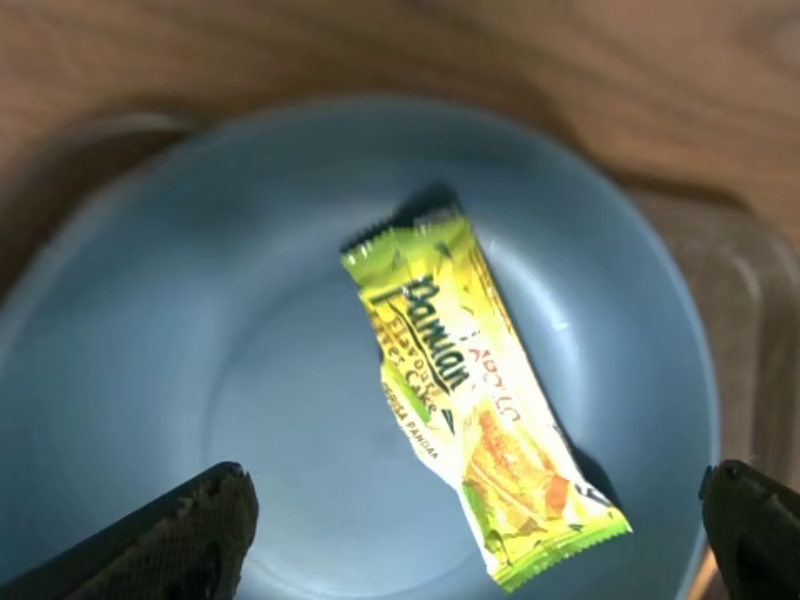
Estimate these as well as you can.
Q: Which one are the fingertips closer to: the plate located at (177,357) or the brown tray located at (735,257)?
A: Closest is the plate.
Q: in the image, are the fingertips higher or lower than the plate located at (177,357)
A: In the image, the fingertips appear lower than the plate located at (177,357).
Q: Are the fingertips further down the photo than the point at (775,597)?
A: No.
